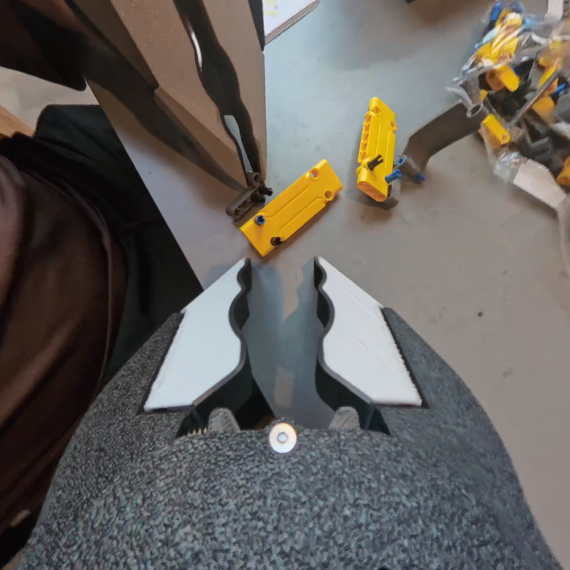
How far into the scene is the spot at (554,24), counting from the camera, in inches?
6.2
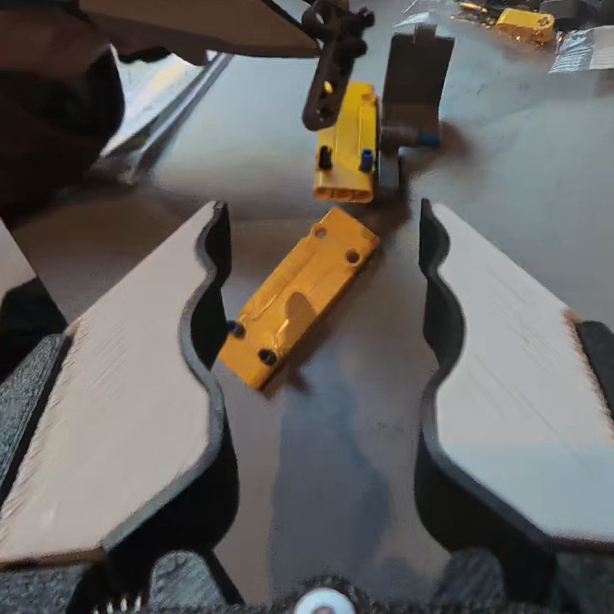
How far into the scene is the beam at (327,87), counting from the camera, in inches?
5.6
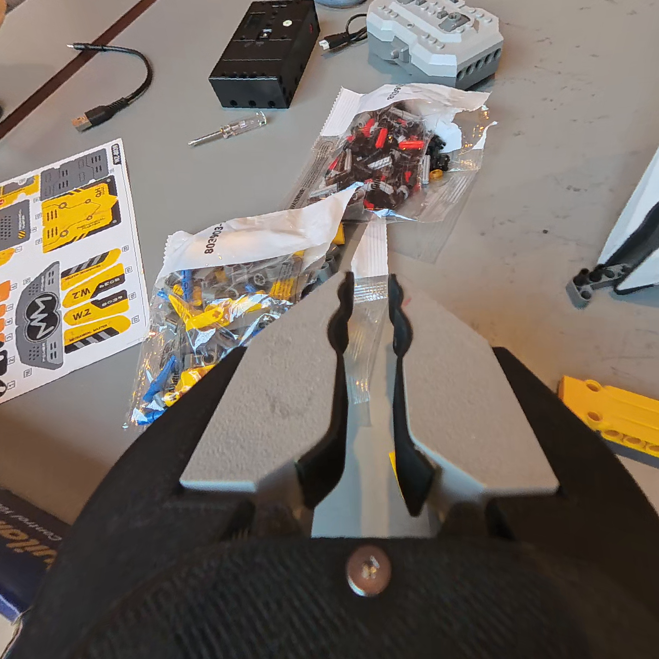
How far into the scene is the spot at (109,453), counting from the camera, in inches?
8.1
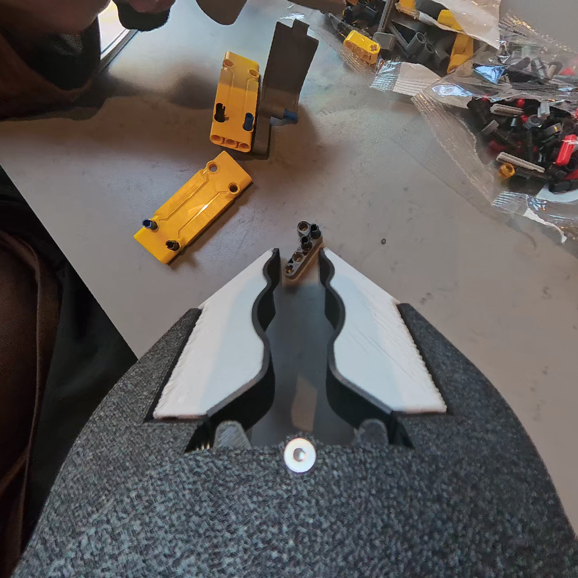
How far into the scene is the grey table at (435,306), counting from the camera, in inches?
5.4
